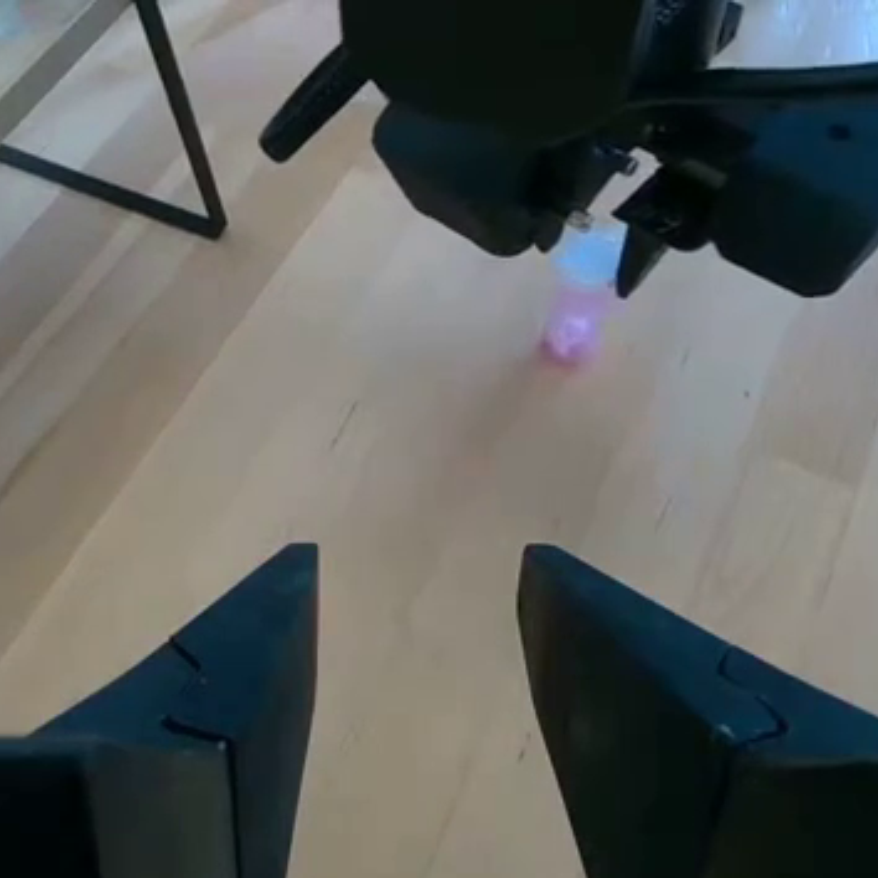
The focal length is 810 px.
gripper has to go left to reach the pink bottle near column 566, row 326?
a) No
b) Yes

a) No

Question for the scene: gripper goes 14 cm ahead in its facing direction — is the pink bottle near column 566, row 326 still beyond it?
a) Yes
b) No

a) Yes

